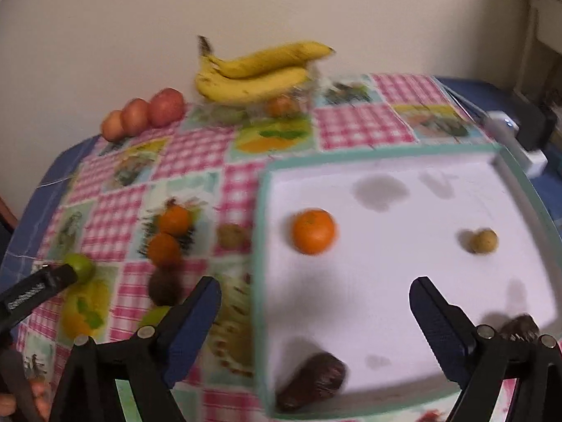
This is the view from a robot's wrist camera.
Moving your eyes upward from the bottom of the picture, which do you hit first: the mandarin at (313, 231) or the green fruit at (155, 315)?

the green fruit

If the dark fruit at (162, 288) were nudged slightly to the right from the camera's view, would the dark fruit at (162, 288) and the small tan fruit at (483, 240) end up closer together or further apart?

closer together

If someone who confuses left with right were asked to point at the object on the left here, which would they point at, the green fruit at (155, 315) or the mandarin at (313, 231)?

the mandarin

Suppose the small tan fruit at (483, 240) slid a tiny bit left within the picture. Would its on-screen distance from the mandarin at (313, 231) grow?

no

